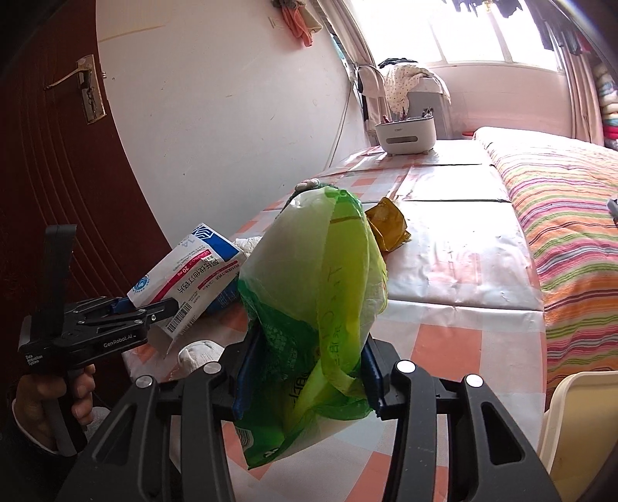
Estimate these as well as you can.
### the depth at pixel (464,342)?
around 0.150 m

### Is pixel (320,446) at a shallower depth than pixel (501,226)?
yep

### Of pixel (247,206) and pixel (290,289), is the latter farther from the camera?
nope

